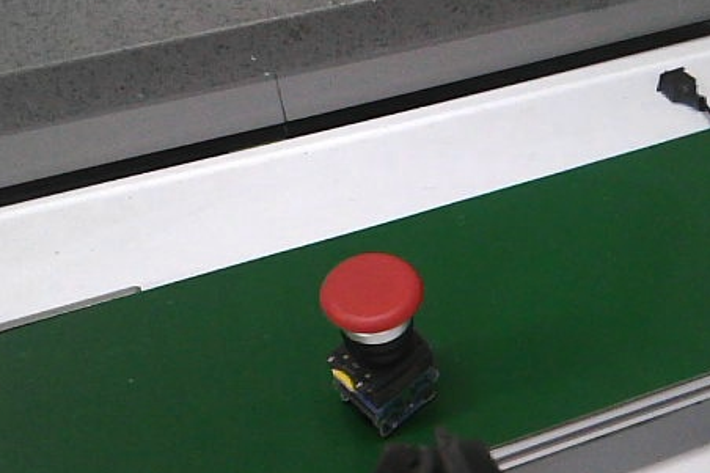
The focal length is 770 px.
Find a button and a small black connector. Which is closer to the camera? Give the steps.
Button: at (373, 293), depth ≈ 28.2 cm
Small black connector: at (676, 84), depth ≈ 57.1 cm
Depths: 28.2 < 57.1
Closer to the camera: button
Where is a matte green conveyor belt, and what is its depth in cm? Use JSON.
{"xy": [170, 421], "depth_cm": 34.3}
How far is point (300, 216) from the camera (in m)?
0.520
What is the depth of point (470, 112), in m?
0.581
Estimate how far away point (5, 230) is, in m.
0.523
